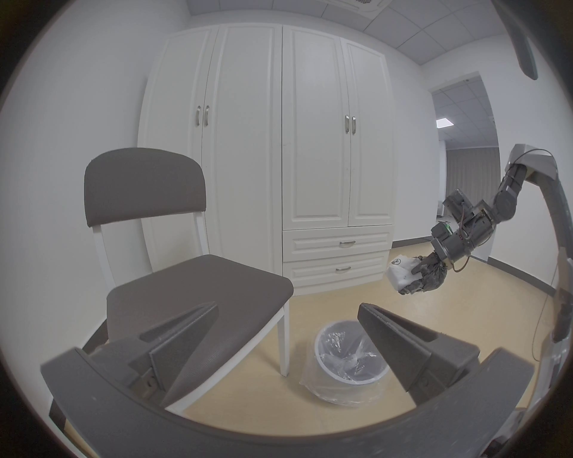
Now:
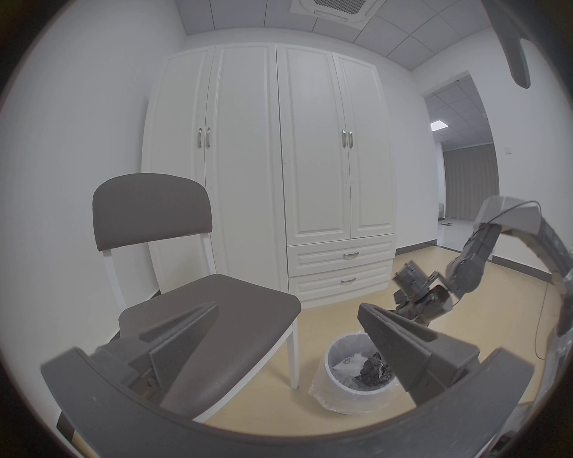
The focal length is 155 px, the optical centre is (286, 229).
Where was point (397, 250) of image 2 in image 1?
[394, 243]
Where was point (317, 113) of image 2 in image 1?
[320, 96]
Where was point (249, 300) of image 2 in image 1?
[239, 280]
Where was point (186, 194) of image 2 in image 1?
[180, 170]
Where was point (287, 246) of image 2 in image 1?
[282, 230]
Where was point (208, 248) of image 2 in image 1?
[201, 228]
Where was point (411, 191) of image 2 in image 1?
[412, 185]
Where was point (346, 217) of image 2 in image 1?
[345, 204]
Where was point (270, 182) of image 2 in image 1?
[268, 164]
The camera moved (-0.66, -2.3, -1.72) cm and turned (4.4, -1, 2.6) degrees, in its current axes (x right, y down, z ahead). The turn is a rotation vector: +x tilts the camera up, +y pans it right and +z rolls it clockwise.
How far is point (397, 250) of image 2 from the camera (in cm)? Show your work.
Match in image 1: (394, 243)
Lens distortion: too large to triangulate
Depth ≈ 167.9 cm
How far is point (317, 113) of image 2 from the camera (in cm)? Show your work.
Match in image 1: (320, 96)
Lens distortion: too large to triangulate
Depth ≈ 74.9 cm
